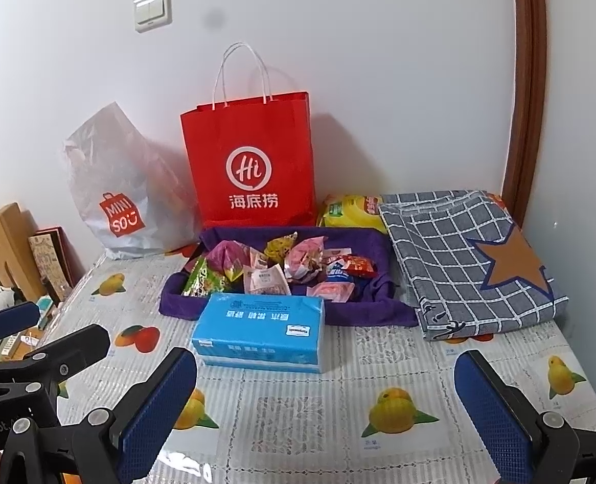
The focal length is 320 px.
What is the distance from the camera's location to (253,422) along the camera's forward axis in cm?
30.8

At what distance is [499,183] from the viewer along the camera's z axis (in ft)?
2.112

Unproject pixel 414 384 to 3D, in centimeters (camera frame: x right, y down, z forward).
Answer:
(13.7, 16.9, 32.8)

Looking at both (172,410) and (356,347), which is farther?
(356,347)

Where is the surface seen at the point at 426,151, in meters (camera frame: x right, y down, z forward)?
(0.277, -0.203, 0.630)

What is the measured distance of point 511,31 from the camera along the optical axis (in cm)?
45.5

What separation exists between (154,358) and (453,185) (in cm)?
69.4

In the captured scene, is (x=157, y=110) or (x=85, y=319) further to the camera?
(x=157, y=110)

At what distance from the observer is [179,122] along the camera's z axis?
2.072 feet

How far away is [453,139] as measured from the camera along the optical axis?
1.997 ft

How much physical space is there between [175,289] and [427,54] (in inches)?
25.43

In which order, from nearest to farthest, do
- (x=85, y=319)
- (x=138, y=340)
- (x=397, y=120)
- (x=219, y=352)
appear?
1. (x=219, y=352)
2. (x=138, y=340)
3. (x=85, y=319)
4. (x=397, y=120)

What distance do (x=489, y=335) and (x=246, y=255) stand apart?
1.312ft

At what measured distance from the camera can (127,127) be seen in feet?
1.650

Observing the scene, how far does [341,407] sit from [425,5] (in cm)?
71.5

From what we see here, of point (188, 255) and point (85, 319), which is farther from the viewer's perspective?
point (188, 255)

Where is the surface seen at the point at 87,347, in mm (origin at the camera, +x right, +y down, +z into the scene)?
(-105, 49, 124)

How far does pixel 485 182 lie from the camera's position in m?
0.647

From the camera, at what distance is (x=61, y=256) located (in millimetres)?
798

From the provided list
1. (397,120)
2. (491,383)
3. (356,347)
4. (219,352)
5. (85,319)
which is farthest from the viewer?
(397,120)

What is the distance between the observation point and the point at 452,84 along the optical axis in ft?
1.795

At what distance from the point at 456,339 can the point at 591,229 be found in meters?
0.347

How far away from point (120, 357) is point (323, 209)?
45.8 centimetres
